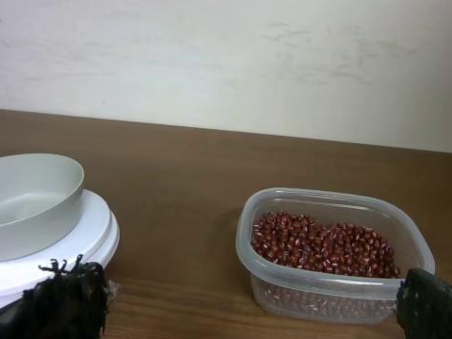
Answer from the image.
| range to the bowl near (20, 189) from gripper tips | 33 cm |
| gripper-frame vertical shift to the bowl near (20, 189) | down: 8 cm |
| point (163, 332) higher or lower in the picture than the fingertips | lower |
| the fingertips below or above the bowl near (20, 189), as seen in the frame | below |
